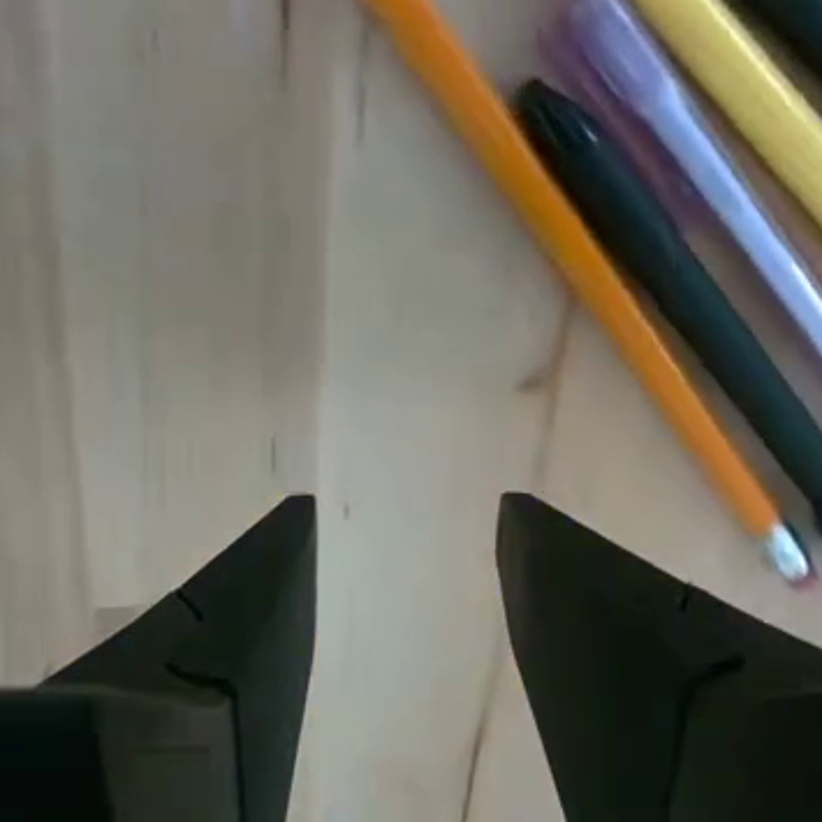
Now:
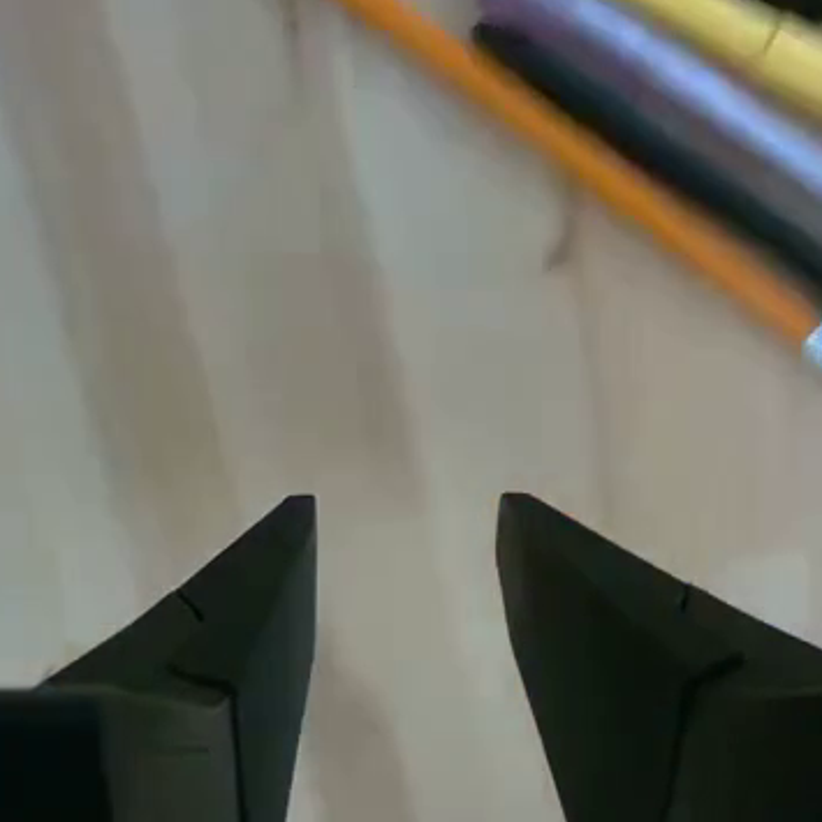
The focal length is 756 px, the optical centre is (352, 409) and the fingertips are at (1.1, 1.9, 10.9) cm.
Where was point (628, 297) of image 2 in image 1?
[596, 435]
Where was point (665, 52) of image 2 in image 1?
[744, 187]
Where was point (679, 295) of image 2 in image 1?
[649, 446]
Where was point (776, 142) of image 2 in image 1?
out of view
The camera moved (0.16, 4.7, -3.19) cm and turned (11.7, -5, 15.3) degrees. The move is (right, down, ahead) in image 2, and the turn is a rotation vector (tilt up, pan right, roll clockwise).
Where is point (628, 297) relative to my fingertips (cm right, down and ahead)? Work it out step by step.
Match in image 1: (596, 435)
Lens distortion: small
Corrected for the turn = (596, 435) rotated by (-11.7, 5, -15.3) degrees = (695, 515)
Parallax in y = 515 - 297 = 218 px
Pixels from centre = 515 - 409 = 106 px
Depth = (focal length · move down - pixels from centre · move ahead) / parallax = (756 · 4.7 - 106 · (-3.19)) / 218 = (3553.2 - (-338.14)) / 218 = 3891.34 / 218 = 17.9 cm
Right of the camera = (x - centre x) · depth / focal length = (628 - 352) · 17.9 / 756 = 6.5 cm
Down from the camera = (y - centre y) · depth / focal length = (297 - 409) · 17.9 / 756 = -2.7 cm
Offset = (right, down, depth) - fingertips = (6.5, -2.7, 17.9) - (1.1, 1.9, 10.9) = (5.4, -4.6, 7.0) cm
Would the fingertips close on that exact spot? no
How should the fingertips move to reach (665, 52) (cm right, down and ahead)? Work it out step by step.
Match in image 1: (744, 187)
Lens distortion: small
Corrected for the turn = (744, 187) rotated by (-11.7, 5, -15.3) degrees = (755, 237)
Parallax in y = 237 - 52 = 185 px
Pixels from centre = 237 - 409 = -172 px
Depth = (focal length · move down - pixels from centre · move ahead) / parallax = (756 · 4.7 - (-172) · (-3.19)) / 185 = (3553.2 - 548.68) / 185 = 3004.52 / 185 = 16.2 cm
Right of the camera = (x - centre x) · depth / focal length = (665 - 352) · 16.2 / 756 = 6.7 cm
Down from the camera = (y - centre y) · depth / focal length = (52 - 409) · 16.2 / 756 = -7.6 cm
Offset = (right, down, depth) - fingertips = (6.7, -7.6, 16.2) - (1.1, 1.9, 10.9) = (5.6, -9.5, 5.3) cm
Would the fingertips close on that exact spot? no
